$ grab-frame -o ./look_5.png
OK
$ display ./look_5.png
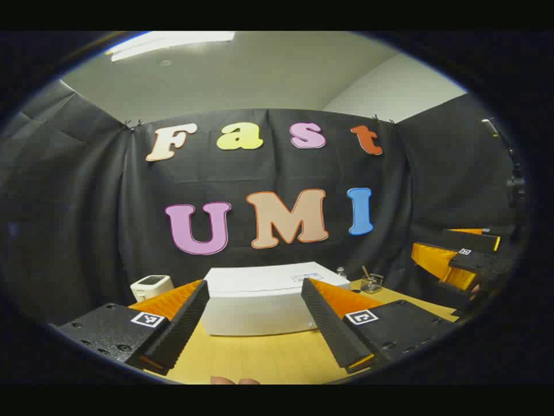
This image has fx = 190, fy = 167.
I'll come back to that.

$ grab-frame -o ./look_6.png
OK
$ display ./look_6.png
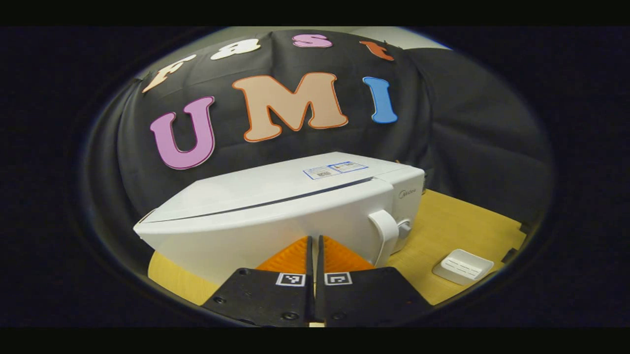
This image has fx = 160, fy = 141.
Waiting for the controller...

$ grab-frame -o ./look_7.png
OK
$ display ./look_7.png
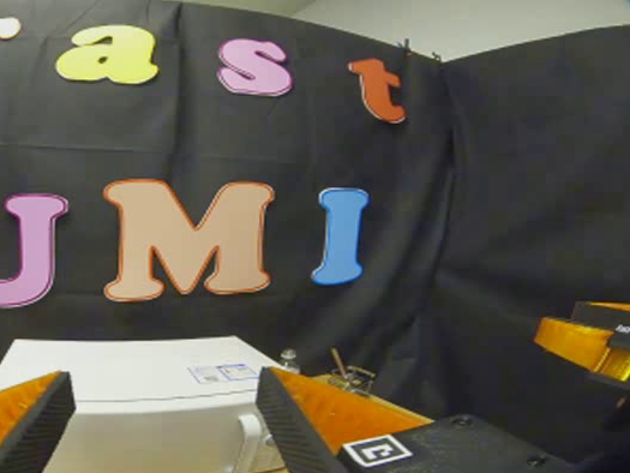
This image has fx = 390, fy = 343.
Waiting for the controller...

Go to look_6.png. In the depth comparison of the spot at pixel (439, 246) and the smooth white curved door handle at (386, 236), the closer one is the smooth white curved door handle at (386, 236).
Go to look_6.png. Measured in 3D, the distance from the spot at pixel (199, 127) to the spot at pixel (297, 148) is 34 centimetres.
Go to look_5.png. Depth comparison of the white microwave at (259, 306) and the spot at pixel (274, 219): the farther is the spot at pixel (274, 219).
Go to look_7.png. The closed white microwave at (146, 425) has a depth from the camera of 36 centimetres.
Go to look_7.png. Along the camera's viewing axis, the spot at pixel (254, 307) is 82 centimetres out.
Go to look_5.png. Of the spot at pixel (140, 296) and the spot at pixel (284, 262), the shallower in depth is the spot at pixel (140, 296).
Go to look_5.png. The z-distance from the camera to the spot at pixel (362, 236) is 85 centimetres.
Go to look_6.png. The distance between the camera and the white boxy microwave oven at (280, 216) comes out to 13 centimetres.
